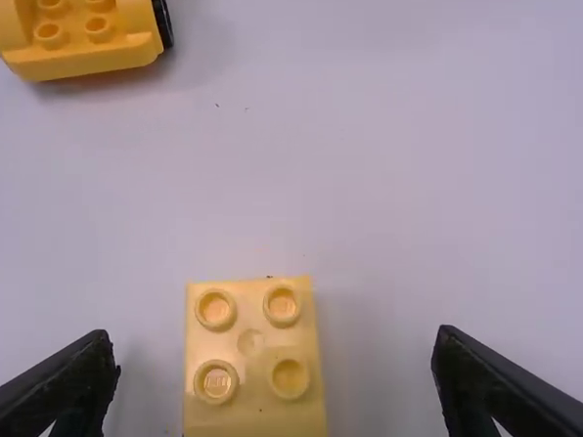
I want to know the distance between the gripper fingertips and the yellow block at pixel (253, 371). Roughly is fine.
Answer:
1 cm
